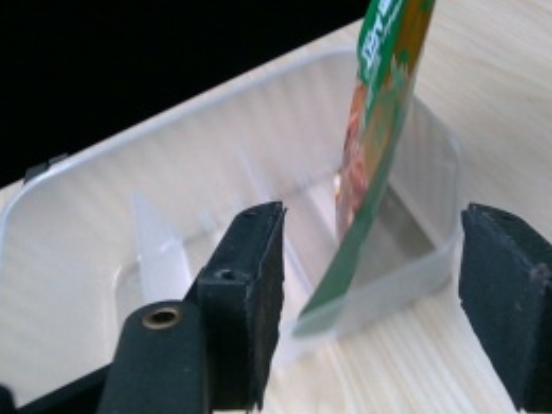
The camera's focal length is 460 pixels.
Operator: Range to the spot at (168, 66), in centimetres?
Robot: 91.5 centimetres
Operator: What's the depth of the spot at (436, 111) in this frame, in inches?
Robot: 14.0 inches
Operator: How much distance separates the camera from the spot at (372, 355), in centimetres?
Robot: 25.3 centimetres
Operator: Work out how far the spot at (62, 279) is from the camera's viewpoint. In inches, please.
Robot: 11.7 inches
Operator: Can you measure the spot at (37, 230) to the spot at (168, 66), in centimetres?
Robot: 68.8 centimetres
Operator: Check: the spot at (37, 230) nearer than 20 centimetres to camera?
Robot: no
